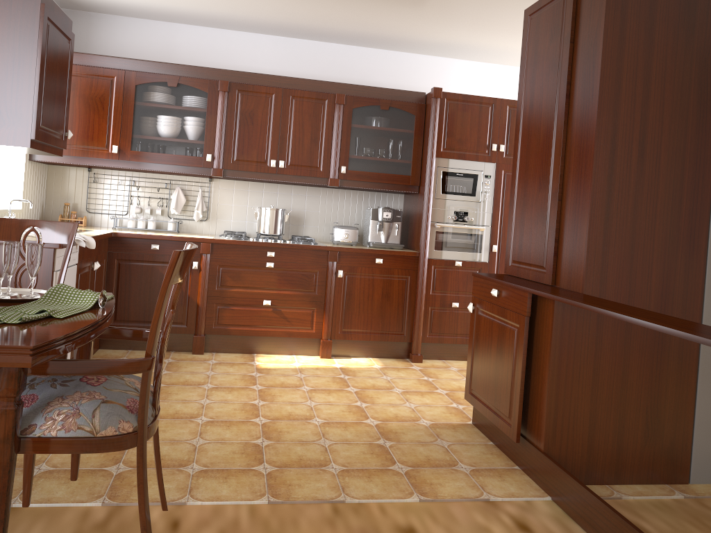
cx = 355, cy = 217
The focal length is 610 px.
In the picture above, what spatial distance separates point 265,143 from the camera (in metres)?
4.49

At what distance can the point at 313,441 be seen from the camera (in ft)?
9.22

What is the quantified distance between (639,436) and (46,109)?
3.16 meters

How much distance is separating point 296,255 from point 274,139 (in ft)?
2.85

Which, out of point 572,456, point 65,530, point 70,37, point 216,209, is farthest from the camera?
point 216,209

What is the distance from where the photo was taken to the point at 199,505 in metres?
2.16

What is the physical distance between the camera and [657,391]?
261 centimetres

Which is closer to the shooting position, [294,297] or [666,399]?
[666,399]

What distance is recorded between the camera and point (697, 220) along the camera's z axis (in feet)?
8.64

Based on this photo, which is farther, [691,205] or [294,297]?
[294,297]

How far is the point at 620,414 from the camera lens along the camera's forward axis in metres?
2.58

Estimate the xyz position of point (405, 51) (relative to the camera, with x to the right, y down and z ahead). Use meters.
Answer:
(0.42, -1.38, 5.12)

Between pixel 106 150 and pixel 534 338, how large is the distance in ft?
10.4

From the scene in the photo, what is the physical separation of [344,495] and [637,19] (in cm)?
225

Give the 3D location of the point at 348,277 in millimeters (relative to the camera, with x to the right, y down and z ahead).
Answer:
(-53, 439, 4498)

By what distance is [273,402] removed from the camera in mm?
3333

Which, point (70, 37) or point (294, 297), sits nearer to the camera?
point (70, 37)

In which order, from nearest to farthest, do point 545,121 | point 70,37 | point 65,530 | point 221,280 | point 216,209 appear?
point 65,530 < point 545,121 < point 70,37 < point 221,280 < point 216,209

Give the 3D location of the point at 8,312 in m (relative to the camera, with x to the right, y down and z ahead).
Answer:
(-0.81, 0.22, 1.44)

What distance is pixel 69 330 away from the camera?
4.36 ft

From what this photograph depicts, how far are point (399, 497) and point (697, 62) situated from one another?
2.17 m

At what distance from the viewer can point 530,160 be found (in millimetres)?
3044

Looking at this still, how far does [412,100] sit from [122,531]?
355 cm
